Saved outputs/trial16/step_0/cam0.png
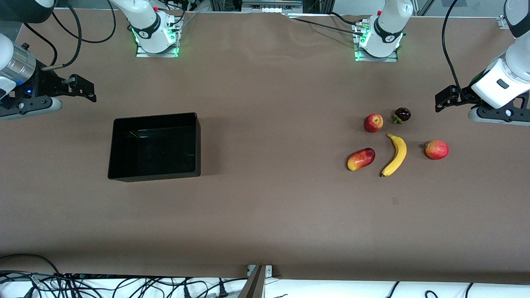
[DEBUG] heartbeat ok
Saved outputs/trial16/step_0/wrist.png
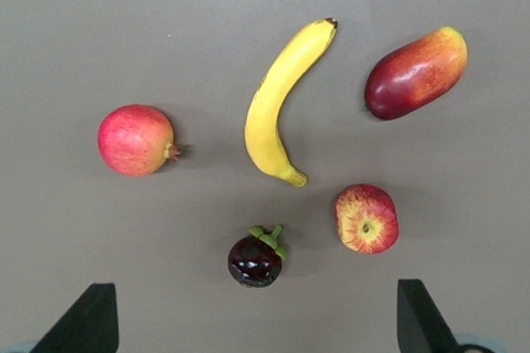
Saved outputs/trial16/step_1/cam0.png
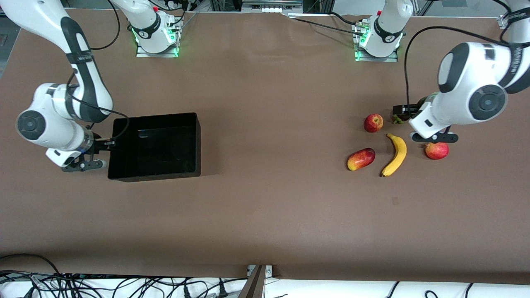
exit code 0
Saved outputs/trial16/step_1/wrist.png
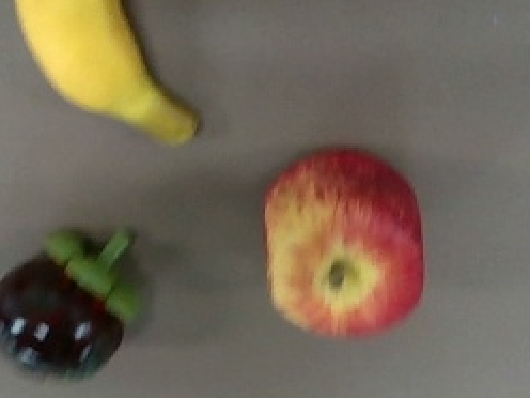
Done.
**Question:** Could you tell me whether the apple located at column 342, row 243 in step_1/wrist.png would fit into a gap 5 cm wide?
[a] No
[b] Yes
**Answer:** [a]

